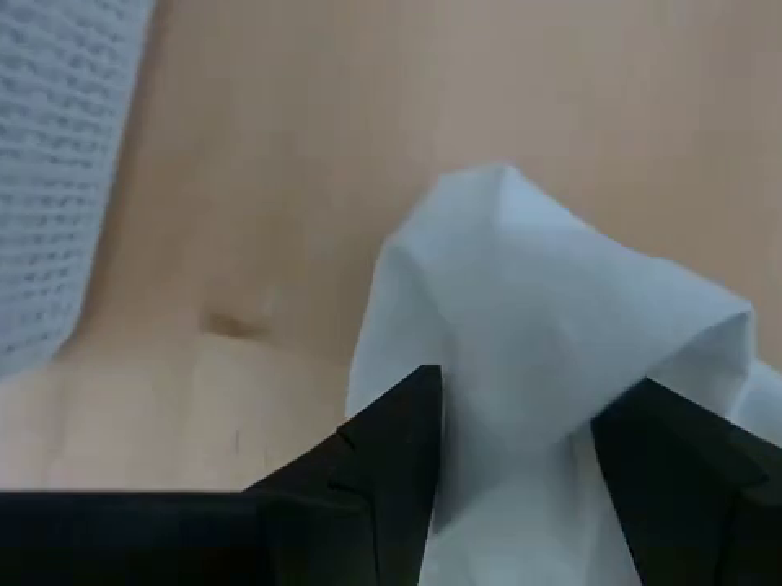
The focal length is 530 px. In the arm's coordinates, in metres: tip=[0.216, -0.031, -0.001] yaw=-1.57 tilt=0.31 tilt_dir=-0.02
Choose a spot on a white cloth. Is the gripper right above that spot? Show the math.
White cloth: at (549, 316)
Going straight down, the gripper lands at: (517, 390)
Offset right in the picture ≈ 0.005 m
Offset up in the picture ≈ 0.016 m
Picture right, in the arm's axes = (cos(yaw), sin(yaw)) = (cos(-1.57), sin(-1.57)) = (0.001, -1.000)
Picture up, in the arm's axes = (-sin(yaw), cos(yaw)) = (1.000, 0.001)
Move = offset right · picture right + offset up · picture up = 0.005 · (0.001, -1.000) + 0.016 · (1.000, 0.001) = (0.016, -0.005) m
Goal = tip + move = (0.216, -0.031) + (0.016, -0.005) = (0.232, -0.036) m
Distance to move = √(0.016² + (-0.005)²) = 0.017 m
Lined up (within 0.02 m)? 0.017 < 0.02, so yes
